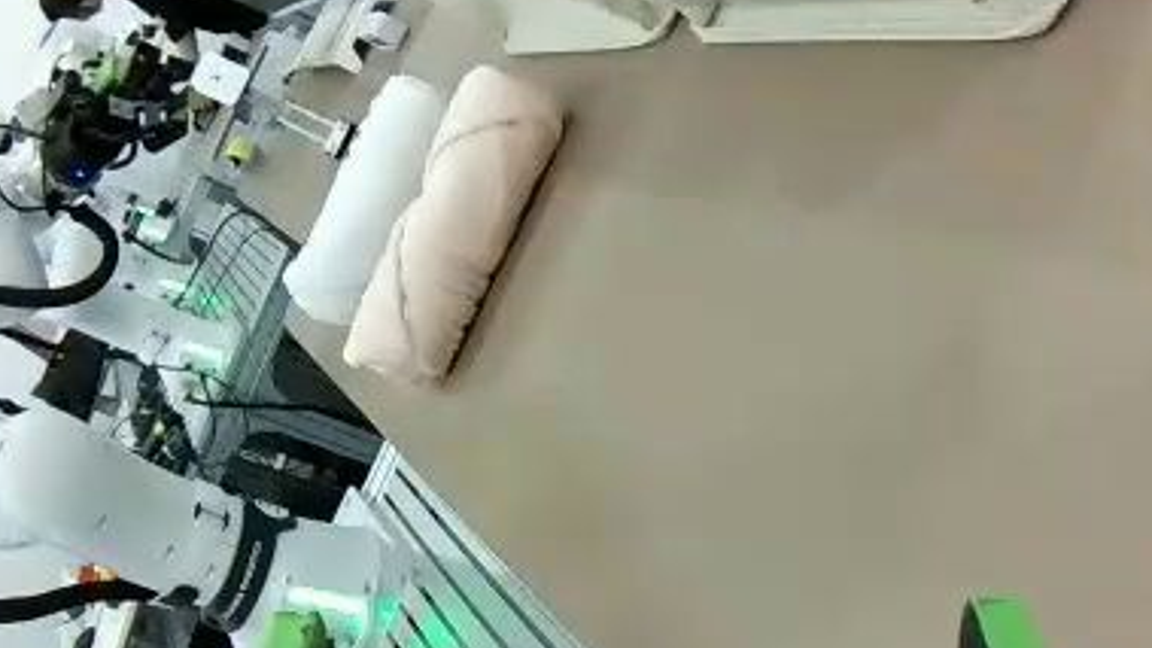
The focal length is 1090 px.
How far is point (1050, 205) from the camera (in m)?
0.37
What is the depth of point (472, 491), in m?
0.64
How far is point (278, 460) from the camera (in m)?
2.17
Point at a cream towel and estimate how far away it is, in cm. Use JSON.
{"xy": [503, 129], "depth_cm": 68.4}
